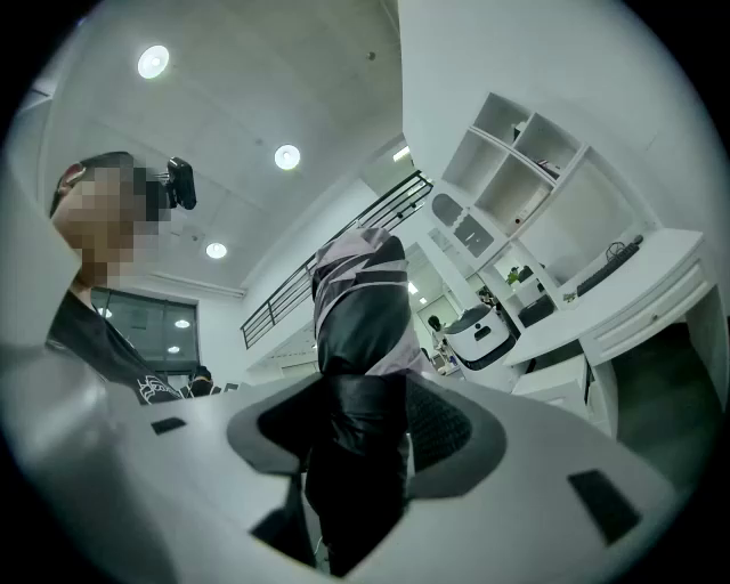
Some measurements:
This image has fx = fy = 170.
<question>Which is nearest the camera out of the spot at (421, 186) and the spot at (211, 337)? Reply in plain English.</question>
<answer>Out of the spot at (421, 186) and the spot at (211, 337), closest to the camera is the spot at (421, 186).</answer>
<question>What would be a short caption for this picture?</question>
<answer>Fisheye view of a white room with shelves</answer>
<question>Check the photo: how much farther is the spot at (349, 215) than the spot at (508, 308)? Round it. Reply in plain English.</question>
<answer>Compared with the spot at (508, 308), the spot at (349, 215) is farther from the lens by 267 cm.</answer>
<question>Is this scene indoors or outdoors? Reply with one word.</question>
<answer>Indoors</answer>
<question>How do the point at pixel (363, 307) and the spot at (294, 261) compare, which is closer to the camera? Reply in plain English.</question>
<answer>Out of the point at pixel (363, 307) and the spot at (294, 261), closest to the camera is the point at pixel (363, 307).</answer>
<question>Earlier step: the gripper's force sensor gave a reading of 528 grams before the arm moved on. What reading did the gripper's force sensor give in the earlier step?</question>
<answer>The force sensor read 528 grams.</answer>
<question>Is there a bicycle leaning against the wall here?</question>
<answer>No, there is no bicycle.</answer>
